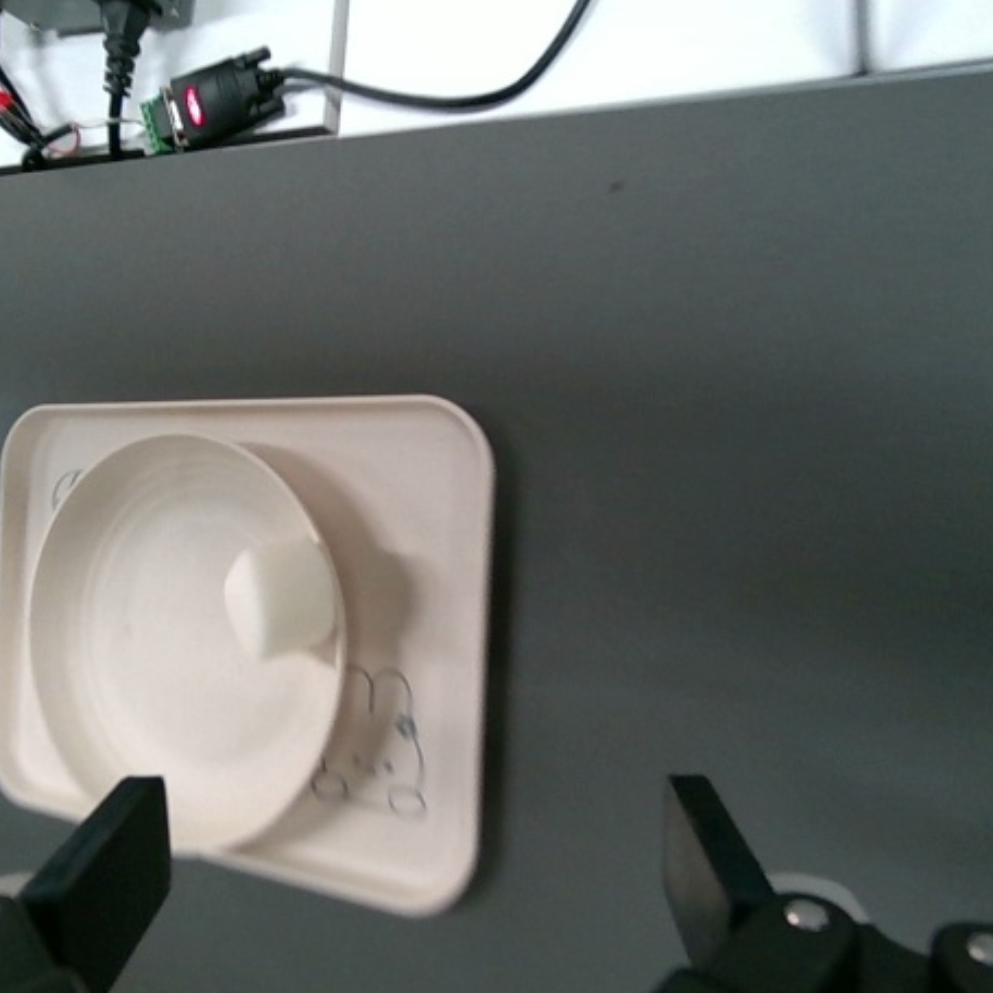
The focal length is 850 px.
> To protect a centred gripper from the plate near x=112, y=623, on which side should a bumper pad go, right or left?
left
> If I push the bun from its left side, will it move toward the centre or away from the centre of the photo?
toward the centre
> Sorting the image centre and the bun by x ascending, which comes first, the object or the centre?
the object
